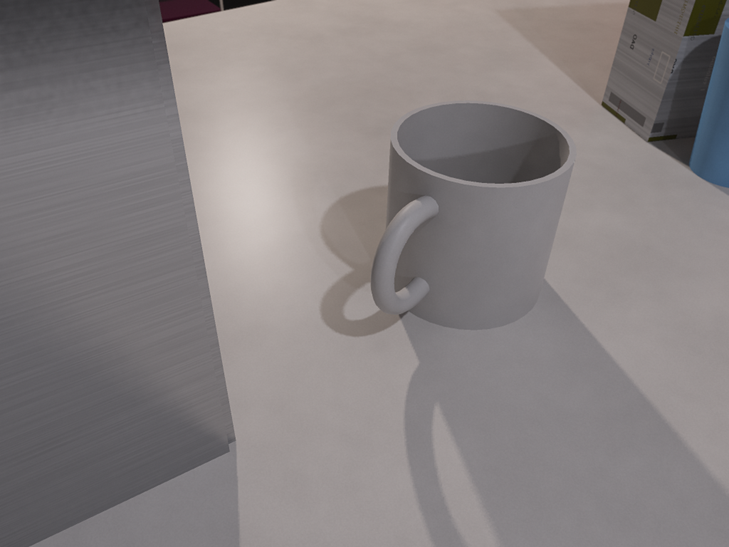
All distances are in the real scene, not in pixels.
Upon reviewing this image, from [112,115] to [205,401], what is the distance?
0.364 ft

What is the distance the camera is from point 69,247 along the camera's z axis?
0.164 metres

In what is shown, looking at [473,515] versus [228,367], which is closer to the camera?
[473,515]

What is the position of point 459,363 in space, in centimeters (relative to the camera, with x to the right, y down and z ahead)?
(4.3, 4.1, 28.7)

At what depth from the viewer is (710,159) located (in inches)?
16.14

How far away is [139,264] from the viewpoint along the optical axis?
178 mm

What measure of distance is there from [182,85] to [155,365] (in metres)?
0.378

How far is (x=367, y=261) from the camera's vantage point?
1.128 feet

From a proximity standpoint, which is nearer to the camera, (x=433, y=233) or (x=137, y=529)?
(x=137, y=529)

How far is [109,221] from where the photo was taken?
166mm

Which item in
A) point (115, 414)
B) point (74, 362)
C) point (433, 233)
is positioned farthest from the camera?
point (433, 233)

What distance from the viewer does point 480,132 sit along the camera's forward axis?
325mm

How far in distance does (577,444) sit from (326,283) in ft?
0.474

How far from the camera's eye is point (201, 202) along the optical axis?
0.385 meters

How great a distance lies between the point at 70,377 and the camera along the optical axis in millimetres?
187

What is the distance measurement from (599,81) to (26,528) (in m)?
0.526

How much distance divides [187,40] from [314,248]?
0.354 meters

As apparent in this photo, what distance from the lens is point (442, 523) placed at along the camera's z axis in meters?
0.227

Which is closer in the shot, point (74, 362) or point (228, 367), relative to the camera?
point (74, 362)

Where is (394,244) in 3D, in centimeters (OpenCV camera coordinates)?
(1.2, -1.2, 25.2)

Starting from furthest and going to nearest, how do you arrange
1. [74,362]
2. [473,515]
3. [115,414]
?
[473,515], [115,414], [74,362]

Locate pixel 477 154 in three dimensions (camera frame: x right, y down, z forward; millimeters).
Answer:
(60, -63, 333)

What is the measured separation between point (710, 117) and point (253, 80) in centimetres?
34.5
